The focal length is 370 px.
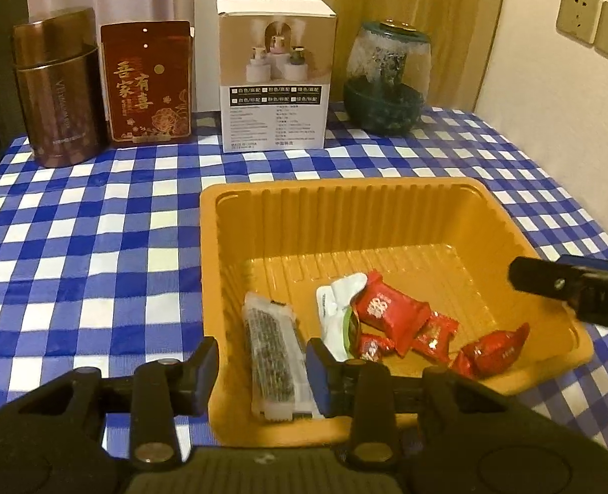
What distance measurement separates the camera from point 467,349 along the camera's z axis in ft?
0.788

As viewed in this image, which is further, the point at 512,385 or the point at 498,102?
the point at 498,102

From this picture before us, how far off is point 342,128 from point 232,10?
252 mm

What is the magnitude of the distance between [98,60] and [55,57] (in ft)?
0.192

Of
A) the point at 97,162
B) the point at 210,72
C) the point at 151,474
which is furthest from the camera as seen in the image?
the point at 210,72

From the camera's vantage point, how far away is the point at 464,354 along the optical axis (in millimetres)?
241

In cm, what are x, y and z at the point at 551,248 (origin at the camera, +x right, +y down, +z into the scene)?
(32.0, 0.0, 40.4)

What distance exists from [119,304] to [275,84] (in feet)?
0.982

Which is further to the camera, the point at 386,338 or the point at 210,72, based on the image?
the point at 210,72

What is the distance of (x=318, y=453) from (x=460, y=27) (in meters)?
0.731

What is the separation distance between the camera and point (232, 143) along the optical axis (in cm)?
45.5

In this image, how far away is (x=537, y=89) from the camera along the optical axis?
54.0 centimetres

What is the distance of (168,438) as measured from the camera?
0.202 feet

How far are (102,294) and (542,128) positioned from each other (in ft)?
2.329

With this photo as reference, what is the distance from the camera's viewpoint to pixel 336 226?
0.336 metres

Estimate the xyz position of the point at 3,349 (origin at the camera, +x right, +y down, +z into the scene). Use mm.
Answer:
(-233, 80, 214)

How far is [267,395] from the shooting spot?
209mm

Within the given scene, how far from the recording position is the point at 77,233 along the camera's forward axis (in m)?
0.319

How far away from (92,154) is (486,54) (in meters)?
0.726

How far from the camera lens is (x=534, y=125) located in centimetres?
56.8

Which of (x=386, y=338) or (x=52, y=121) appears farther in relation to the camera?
(x=52, y=121)

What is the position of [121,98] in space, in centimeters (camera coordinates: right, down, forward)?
(-21.9, -18.4, 39.3)

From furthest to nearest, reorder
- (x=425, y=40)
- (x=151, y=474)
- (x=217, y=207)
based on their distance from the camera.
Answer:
(x=425, y=40) > (x=217, y=207) > (x=151, y=474)
